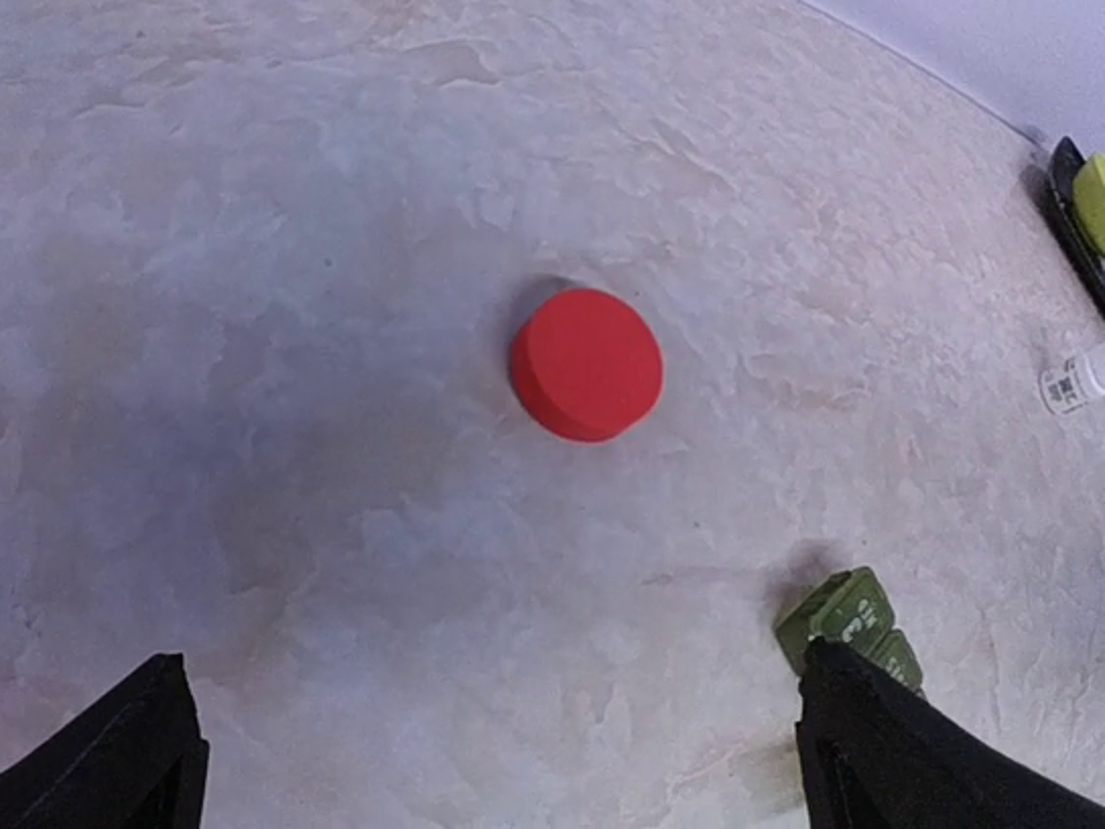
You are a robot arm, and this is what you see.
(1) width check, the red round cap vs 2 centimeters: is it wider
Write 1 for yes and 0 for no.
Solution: 1
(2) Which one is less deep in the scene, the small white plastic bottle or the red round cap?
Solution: The red round cap is closer to the camera.
